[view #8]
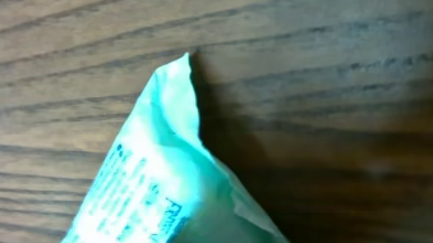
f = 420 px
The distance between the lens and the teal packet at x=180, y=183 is 9 cm.
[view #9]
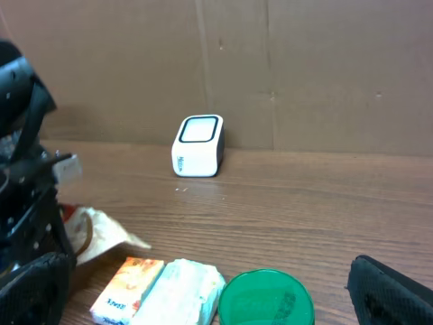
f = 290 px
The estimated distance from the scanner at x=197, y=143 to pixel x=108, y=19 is 39 cm.
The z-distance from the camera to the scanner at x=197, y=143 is 55 cm.
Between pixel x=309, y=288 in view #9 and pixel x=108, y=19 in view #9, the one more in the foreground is pixel x=309, y=288 in view #9.
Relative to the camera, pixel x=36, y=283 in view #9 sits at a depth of 8 cm.
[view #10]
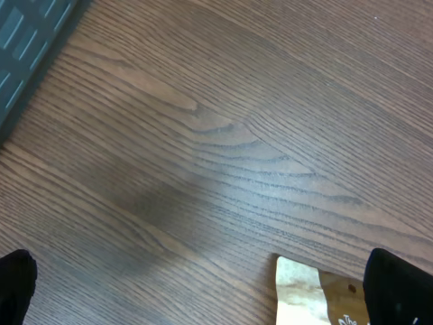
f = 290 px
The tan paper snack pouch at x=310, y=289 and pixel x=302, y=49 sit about 23 cm from each other.
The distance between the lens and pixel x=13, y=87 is 22 cm.
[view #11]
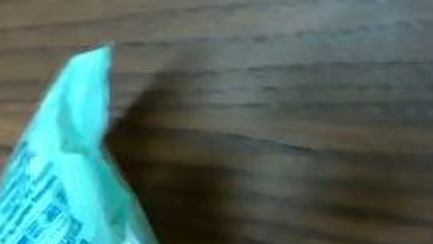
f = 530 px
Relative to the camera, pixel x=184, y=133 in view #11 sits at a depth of 14 cm.
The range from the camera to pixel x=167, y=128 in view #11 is 14 cm.
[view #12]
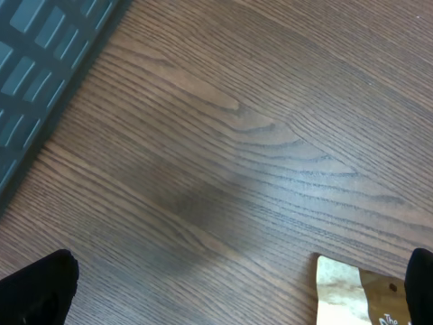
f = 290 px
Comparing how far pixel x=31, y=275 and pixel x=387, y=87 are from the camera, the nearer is pixel x=31, y=275.
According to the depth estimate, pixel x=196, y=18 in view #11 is 14 cm from the camera.
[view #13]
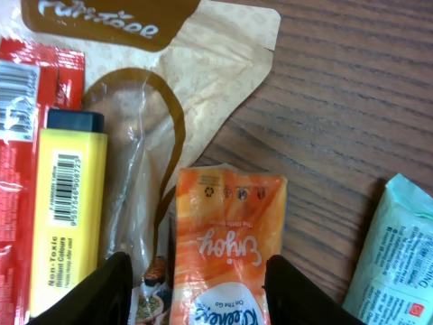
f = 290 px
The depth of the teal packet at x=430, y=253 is 12 cm.
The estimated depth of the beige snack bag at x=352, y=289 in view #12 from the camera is 25 cm.
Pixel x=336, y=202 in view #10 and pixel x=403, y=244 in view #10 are 8 cm apart.
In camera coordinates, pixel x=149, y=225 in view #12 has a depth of 28 cm.
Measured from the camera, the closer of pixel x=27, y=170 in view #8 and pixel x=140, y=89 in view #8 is pixel x=140, y=89 in view #8.
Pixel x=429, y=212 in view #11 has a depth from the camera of 13 cm.
